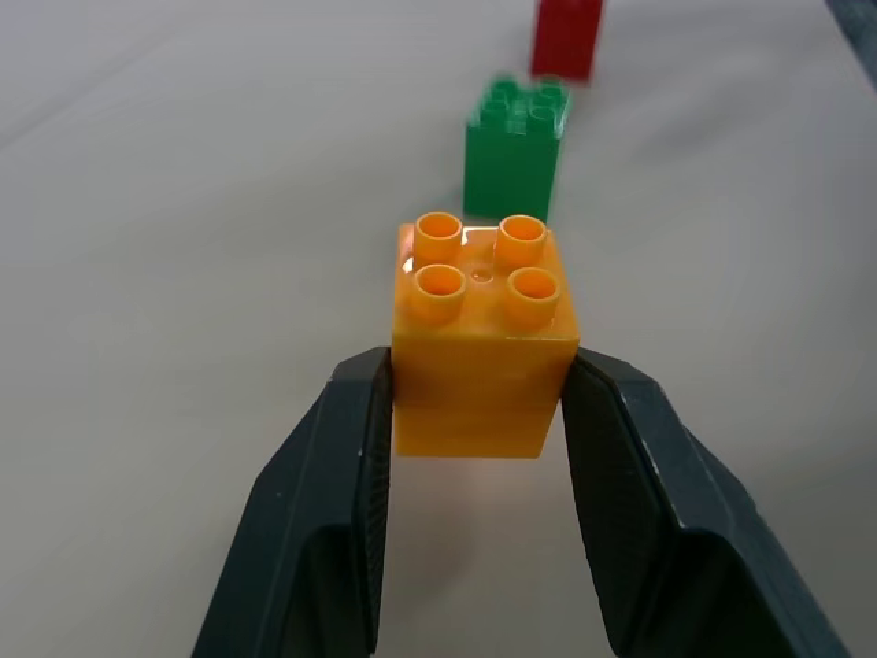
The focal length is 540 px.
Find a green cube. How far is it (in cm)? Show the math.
Position in the image: (515, 124)
Edges: (466, 139), (558, 154)
Apparent size = √((558 - 466)² + (154 - 139)²) = 93 px
True size ≈ 3.0 cm
Distance = focal length × true size / apparent size = 540 × 3.0 / 93 = 17.4 cm
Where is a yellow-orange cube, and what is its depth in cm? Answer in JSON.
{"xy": [485, 329], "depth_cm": 9.3}
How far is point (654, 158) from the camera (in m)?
0.22
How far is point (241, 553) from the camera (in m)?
0.06
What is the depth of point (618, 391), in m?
0.08
